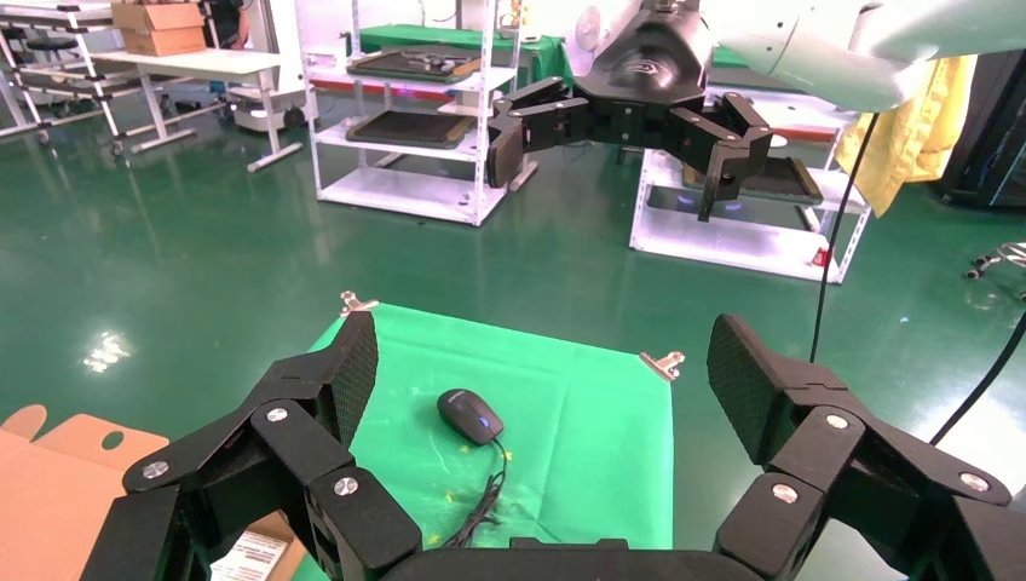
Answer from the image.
Report the longest visible dimension of the black mouse. I need it in cm. 9.3
What's the actual width across the black mouse, in cm? 5.2
Along the viewing direction, how far away is the box near (62, 466), in cm? 62.9
